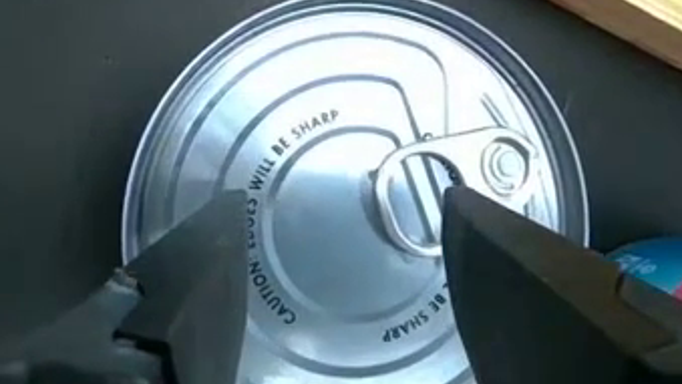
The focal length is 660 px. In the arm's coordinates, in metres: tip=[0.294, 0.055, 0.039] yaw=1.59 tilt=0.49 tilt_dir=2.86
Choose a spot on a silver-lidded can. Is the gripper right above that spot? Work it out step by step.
Silver-lidded can: pixel (359, 101)
Going straight down, the gripper lands at: (317, 215)
Gap right in the picture ≈ 0.008 m
Gap up in the picture ≈ 0.022 m
Picture right, in the arm's axes = (cos(yaw), sin(yaw)) = (cos(1.59), sin(1.59)) = (-0.019, 1.000)
Picture up, in the arm's axes = (-sin(yaw), cos(yaw)) = (-1.000, -0.019)
Move = gap right × picture right + gap up × picture up = 0.008 × (-0.019, 1.000) + 0.022 × (-1.000, -0.019) = (-0.022, 0.008) m
Goal = tip + move = (0.294, 0.055) + (-0.022, 0.008) = (0.272, 0.063) m
Length of the move = √((-0.022)² + 0.008²) = 0.023 m
Lined up (within 0.02 m)? 0.023 ≥ 0.02, so no
